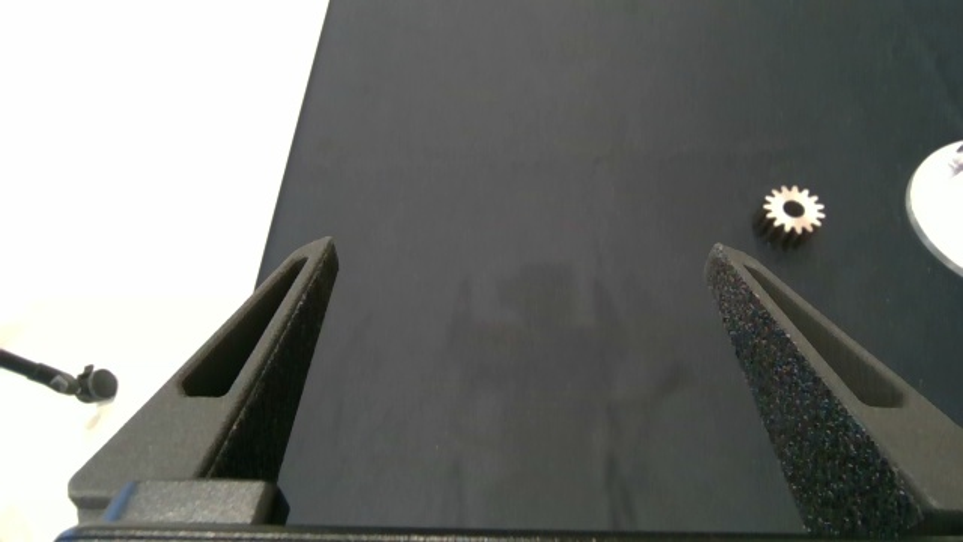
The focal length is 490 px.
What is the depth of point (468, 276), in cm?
40.8
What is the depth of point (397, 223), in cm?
44.1
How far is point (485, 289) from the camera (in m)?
0.400
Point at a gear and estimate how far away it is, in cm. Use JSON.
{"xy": [790, 216], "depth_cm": 37.7}
